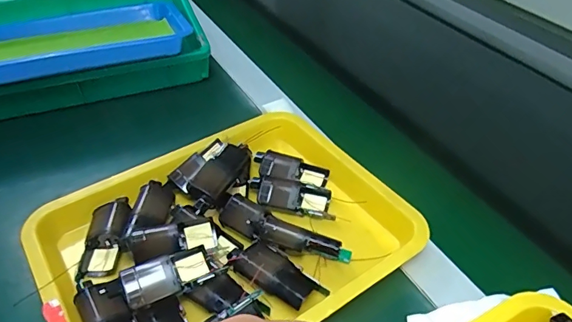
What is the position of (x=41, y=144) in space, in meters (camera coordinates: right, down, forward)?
(-0.364, -0.025, 0.677)

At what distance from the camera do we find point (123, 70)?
635 mm

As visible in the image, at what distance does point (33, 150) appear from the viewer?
67.9 centimetres

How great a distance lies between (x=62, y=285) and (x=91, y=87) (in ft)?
1.05

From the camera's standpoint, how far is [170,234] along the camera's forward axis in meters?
0.43

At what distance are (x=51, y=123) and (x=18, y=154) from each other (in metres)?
0.07

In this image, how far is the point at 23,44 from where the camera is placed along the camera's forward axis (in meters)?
0.74

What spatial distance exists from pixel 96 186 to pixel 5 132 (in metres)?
0.25

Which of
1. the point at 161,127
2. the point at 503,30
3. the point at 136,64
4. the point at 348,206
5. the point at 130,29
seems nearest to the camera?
the point at 348,206

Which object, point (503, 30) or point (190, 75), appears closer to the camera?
point (190, 75)

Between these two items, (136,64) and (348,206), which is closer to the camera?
(348,206)

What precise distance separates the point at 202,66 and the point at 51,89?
0.21 m

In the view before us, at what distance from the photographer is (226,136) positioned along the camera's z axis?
557 mm

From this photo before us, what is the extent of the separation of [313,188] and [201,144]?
0.14 metres

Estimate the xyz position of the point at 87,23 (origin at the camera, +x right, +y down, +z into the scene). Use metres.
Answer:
(-0.357, -0.247, 0.816)

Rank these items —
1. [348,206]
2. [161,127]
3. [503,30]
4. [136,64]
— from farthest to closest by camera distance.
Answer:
[503,30] > [161,127] > [136,64] > [348,206]

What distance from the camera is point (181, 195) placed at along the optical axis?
51.1 centimetres

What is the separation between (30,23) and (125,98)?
0.880ft

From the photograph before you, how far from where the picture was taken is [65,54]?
576 mm

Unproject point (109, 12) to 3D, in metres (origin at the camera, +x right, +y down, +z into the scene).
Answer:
(-0.313, -0.263, 0.807)

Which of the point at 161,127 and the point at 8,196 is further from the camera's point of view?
the point at 161,127

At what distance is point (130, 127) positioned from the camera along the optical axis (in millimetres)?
711

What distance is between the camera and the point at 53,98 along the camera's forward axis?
2.061ft
